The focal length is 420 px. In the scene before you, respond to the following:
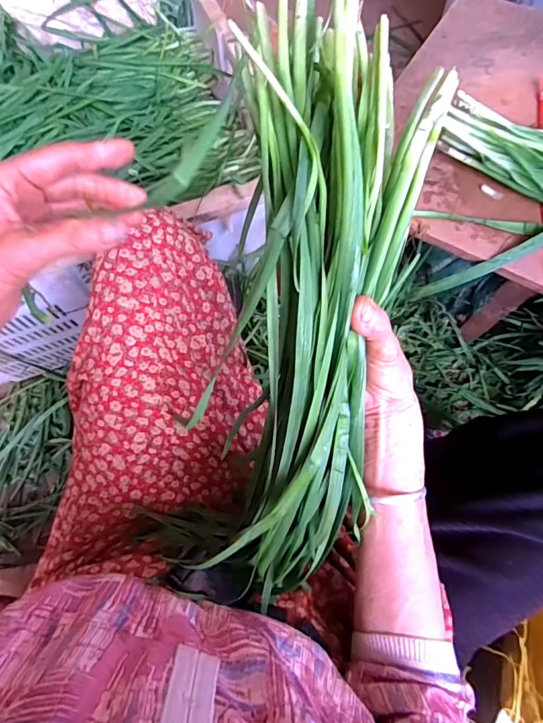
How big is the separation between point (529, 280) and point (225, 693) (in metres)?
0.468

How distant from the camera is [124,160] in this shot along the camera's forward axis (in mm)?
260

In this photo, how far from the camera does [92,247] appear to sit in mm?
230

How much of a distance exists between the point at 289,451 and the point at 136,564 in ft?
0.633

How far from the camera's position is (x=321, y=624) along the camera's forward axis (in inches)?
14.29

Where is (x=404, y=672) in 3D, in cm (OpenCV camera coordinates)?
(9.2, 21.6, 30.3)

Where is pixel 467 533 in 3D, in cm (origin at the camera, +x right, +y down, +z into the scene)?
(17.8, 15.6, 39.4)

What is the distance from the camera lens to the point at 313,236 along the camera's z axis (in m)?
0.244

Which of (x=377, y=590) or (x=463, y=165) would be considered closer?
(x=377, y=590)

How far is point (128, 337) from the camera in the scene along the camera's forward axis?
1.330 feet

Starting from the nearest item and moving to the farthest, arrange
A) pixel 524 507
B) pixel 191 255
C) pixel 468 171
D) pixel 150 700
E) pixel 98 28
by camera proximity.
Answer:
pixel 150 700
pixel 524 507
pixel 191 255
pixel 468 171
pixel 98 28

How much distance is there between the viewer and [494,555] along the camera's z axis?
378 millimetres

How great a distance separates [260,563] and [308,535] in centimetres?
4.1

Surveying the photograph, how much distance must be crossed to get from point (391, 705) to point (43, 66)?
0.874 meters

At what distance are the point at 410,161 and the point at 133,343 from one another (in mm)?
288

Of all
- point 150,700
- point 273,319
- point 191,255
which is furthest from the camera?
point 191,255

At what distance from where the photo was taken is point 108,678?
0.209 metres

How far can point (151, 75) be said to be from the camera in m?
0.655

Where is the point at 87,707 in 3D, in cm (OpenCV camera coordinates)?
(-8.2, 15.4, 18.9)

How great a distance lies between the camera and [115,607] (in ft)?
0.868

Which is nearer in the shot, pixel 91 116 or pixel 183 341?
pixel 183 341

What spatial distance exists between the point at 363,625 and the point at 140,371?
0.290m

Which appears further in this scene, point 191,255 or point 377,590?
point 191,255
